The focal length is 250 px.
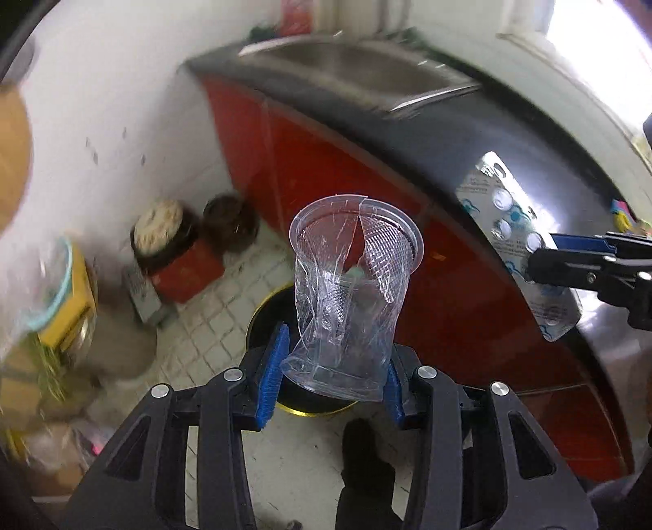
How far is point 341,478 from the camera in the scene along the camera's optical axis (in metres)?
0.64

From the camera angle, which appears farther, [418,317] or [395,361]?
[418,317]

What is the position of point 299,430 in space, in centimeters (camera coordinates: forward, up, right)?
(72.3, -57.0, -9.5)

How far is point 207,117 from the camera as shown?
2.280ft

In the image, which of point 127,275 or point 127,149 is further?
point 127,275

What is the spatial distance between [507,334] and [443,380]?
0.35 m

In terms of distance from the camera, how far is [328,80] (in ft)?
1.01

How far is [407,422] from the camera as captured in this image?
63 millimetres

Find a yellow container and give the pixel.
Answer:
(69, 301)

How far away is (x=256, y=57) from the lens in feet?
1.24

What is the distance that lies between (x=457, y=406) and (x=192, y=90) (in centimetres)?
92.2

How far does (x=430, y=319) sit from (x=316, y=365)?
0.46 meters

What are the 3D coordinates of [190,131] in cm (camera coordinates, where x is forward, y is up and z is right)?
(68.7, 46.6, -47.6)

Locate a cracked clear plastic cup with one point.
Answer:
(350,293)

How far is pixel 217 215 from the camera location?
879 millimetres

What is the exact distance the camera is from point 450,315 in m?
0.41

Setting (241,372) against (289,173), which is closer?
(241,372)

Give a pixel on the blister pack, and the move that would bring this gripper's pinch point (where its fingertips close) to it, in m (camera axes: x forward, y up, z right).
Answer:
[517, 240], offset (-0.022, 0.048, 0.106)

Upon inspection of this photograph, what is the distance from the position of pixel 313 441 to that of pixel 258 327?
1.889 ft

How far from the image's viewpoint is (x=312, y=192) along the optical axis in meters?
0.53
